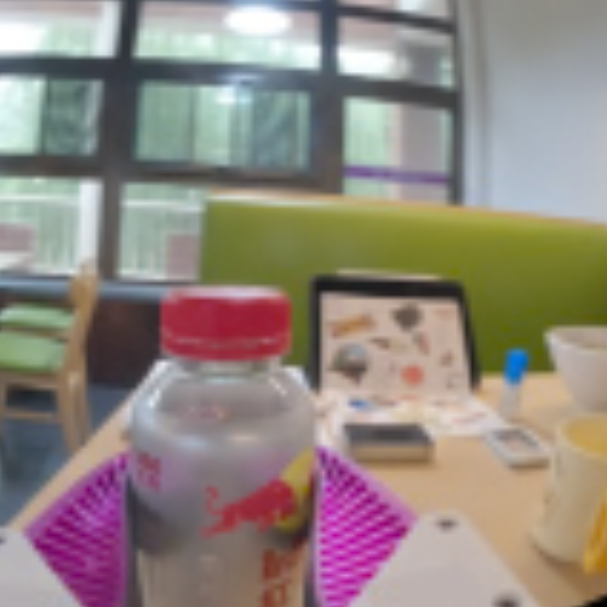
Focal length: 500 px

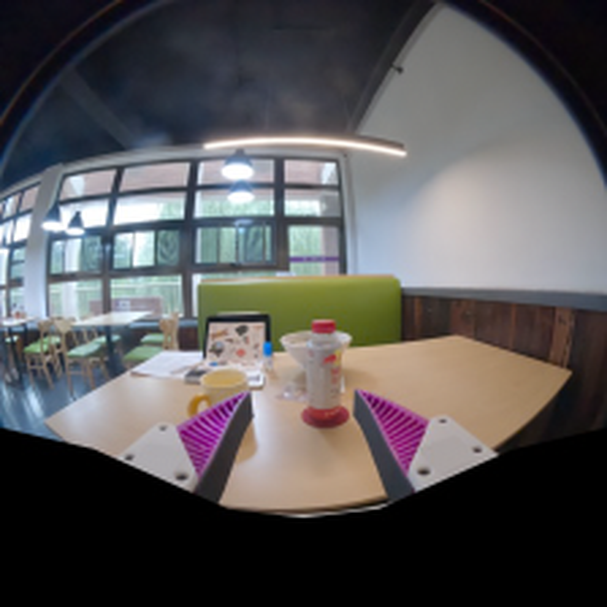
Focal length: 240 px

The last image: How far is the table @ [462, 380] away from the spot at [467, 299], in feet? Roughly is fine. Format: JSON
{"answer_ft": 2}
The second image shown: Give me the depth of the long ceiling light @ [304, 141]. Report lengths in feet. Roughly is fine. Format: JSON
{"answer_ft": 4}
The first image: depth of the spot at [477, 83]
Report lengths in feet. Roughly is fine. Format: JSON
{"answer_ft": 10}
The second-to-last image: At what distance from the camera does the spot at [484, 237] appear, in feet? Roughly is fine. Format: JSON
{"answer_ft": 4}
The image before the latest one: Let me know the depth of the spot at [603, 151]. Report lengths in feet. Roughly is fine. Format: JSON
{"answer_ft": 6}
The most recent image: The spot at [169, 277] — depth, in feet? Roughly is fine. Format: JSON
{"answer_ft": 9}
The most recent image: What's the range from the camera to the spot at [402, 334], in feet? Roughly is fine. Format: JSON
{"answer_ft": 5}
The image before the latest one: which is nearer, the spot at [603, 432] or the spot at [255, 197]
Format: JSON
{"answer": "spot at [603, 432]"}
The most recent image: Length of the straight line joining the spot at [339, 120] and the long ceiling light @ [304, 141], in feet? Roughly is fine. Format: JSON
{"answer_ft": 7}
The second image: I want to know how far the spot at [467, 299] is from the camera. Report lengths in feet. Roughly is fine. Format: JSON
{"answer_ft": 3}
